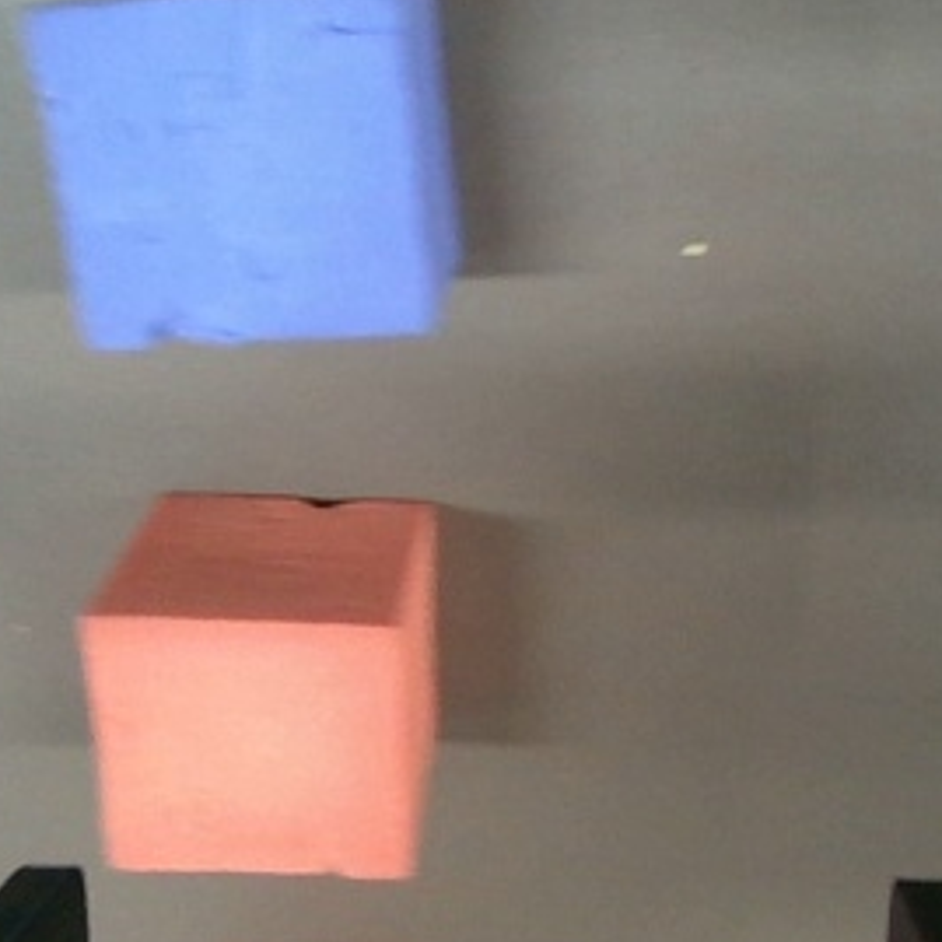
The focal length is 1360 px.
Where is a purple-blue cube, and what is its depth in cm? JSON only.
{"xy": [250, 138], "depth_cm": 22.5}
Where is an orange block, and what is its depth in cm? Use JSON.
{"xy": [257, 635], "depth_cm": 26.0}
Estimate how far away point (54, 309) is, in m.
0.297
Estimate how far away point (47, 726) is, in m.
0.335
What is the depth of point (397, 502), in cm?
31.3
